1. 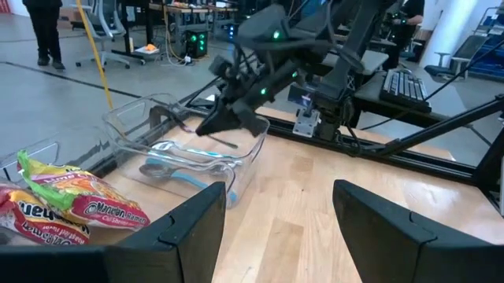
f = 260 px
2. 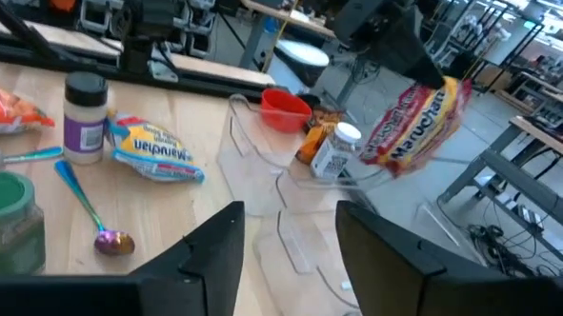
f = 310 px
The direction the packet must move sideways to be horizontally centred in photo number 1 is right.
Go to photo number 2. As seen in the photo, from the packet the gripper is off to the right.
